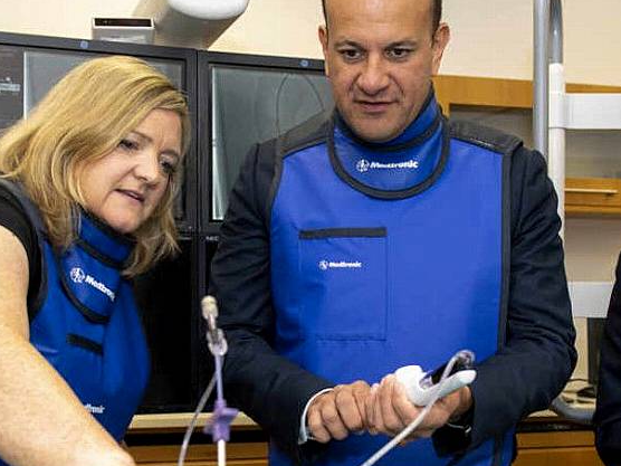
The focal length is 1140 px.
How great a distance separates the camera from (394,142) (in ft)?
5.21

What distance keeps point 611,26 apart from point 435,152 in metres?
3.10

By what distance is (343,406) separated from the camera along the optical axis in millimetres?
1325

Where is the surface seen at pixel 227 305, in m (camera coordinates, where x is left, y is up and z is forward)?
(0.12, -0.10, 1.62)

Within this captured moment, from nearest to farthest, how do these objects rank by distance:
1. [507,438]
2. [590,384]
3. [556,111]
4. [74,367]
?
[74,367]
[507,438]
[556,111]
[590,384]

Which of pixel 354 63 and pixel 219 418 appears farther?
pixel 354 63

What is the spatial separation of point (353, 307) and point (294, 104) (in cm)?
111

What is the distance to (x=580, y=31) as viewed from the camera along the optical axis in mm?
4434

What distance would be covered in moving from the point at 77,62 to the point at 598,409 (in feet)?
4.04

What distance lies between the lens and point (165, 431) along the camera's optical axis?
2.76 metres

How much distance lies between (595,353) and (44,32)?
2205mm

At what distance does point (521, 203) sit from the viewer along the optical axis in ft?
5.22

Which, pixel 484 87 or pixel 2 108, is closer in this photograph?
pixel 2 108

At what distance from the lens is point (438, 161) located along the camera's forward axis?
5.24ft

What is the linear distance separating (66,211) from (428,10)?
0.57 metres

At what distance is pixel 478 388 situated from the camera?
1.39 meters

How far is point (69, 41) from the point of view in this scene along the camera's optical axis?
7.53 feet

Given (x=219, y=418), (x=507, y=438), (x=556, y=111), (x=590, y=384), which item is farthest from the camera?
(x=590, y=384)

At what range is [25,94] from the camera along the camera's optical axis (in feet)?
7.45

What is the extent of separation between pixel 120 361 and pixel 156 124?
0.95 ft

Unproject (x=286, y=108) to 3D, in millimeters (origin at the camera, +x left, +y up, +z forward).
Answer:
(53, 278, 2571)

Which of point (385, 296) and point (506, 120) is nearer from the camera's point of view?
point (385, 296)

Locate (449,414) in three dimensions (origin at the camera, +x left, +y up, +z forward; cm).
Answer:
(-17, -22, 136)
